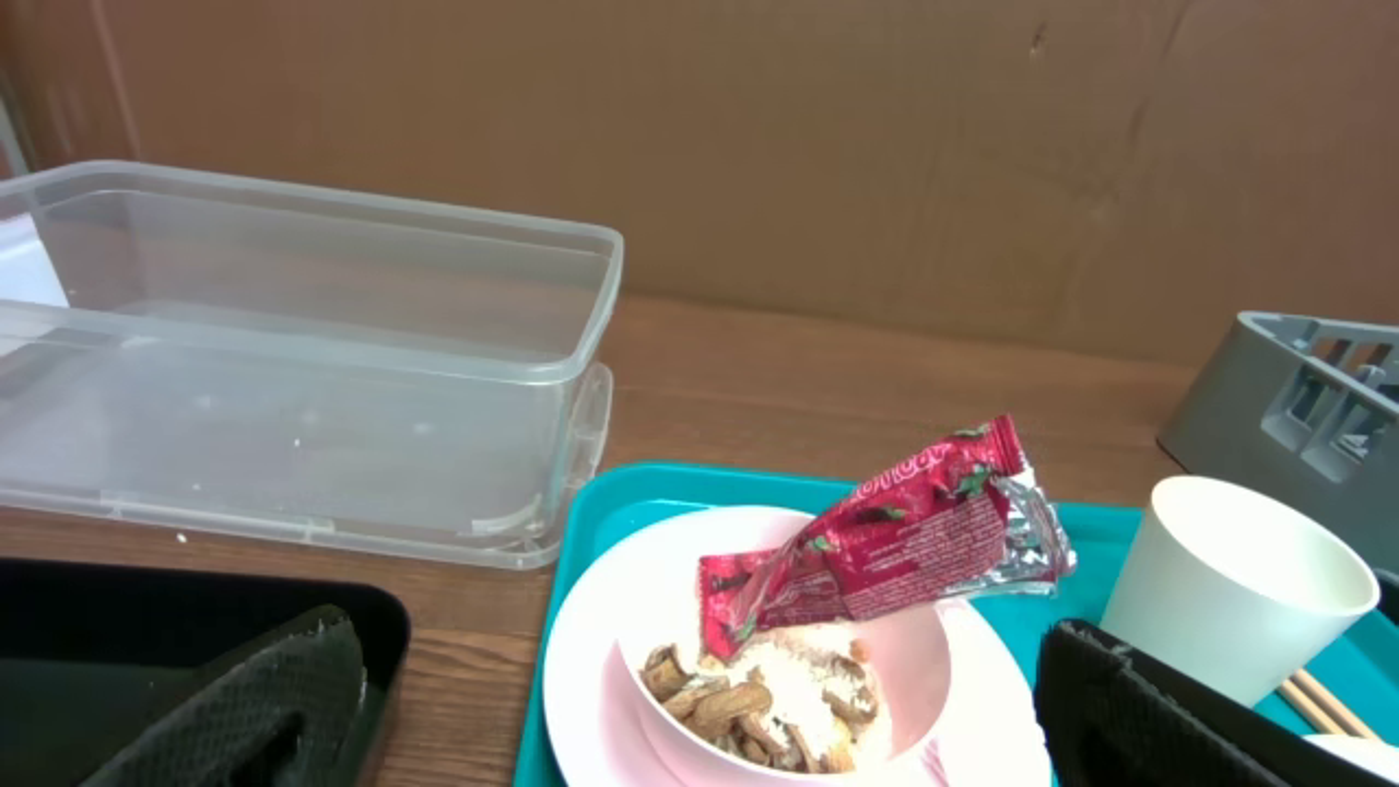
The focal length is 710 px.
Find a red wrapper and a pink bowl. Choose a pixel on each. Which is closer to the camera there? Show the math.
Red wrapper: at (914, 543), depth: about 23.4 cm
Pink bowl: at (906, 637), depth: about 26.0 cm
Comparison: 23.4 < 26.0
Closer: red wrapper
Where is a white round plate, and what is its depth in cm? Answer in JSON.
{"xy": [989, 742], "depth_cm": 25.1}
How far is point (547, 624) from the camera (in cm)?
27.7
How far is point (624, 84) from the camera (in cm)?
52.6
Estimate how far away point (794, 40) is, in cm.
51.1
